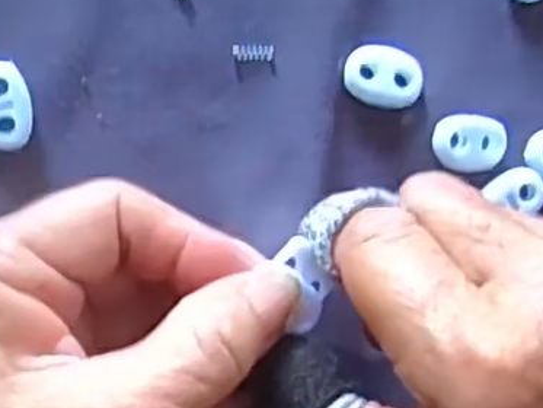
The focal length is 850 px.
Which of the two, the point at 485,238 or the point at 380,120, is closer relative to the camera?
the point at 485,238

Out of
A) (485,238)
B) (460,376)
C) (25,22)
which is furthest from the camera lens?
(25,22)

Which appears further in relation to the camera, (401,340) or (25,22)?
(25,22)

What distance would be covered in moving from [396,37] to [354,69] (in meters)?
0.02

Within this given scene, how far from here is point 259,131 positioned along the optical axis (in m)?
0.24

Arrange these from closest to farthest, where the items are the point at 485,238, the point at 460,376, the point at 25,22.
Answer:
the point at 460,376
the point at 485,238
the point at 25,22

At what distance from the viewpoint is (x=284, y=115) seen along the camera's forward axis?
24.0cm

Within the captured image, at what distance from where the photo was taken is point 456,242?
18.9cm

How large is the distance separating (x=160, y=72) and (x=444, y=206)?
91mm

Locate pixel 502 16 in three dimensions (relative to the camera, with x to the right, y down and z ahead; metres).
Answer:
(0.068, -0.055, 0.253)

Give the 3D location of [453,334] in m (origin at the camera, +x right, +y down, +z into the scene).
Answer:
(0.035, 0.025, 0.166)

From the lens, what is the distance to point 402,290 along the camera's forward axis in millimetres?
177

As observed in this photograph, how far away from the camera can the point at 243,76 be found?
0.24 metres

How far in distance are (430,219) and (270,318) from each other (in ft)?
0.14

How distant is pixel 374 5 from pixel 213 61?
4.9 centimetres

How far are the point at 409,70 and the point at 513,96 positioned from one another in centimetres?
3.4

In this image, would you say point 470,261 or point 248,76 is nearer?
point 470,261

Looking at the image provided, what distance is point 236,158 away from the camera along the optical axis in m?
0.24

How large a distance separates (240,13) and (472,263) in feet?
0.33

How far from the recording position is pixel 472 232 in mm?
187

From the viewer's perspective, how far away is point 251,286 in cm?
19.5

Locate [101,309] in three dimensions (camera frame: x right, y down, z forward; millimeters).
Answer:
(-39, 24, 196)

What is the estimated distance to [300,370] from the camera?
198 millimetres
